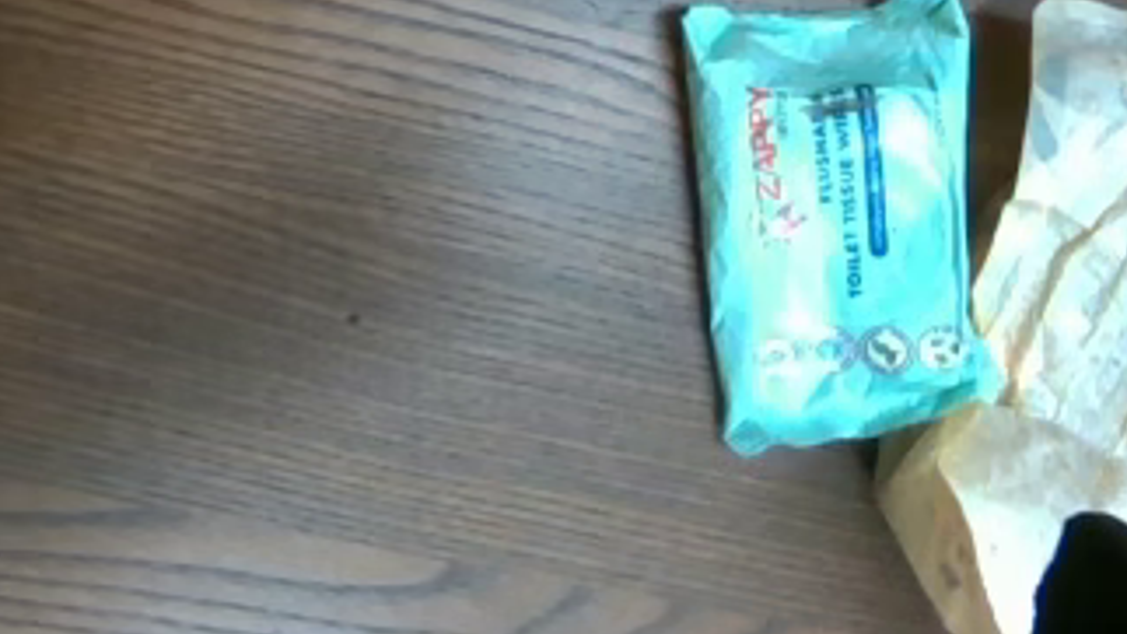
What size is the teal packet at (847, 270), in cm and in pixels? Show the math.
Physical size ≈ 11.9 cm
Edges: (824, 14), (863, 436)
Size in pixels = √((863 − 824)² + (436 − 14)²) = 424 px
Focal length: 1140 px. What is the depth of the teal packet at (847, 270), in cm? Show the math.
Distance = focal length × physical size ÷ size in pixels = 1140 × 11.9 ÷ 424 = 32.0 cm
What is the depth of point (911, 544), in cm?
31.8
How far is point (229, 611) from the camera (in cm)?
32.7
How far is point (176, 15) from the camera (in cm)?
31.0
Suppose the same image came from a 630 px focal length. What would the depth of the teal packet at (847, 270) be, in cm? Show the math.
Distance = focal length × physical size ÷ size in pixels = 630 × 11.9 ÷ 424 = 17.7 cm
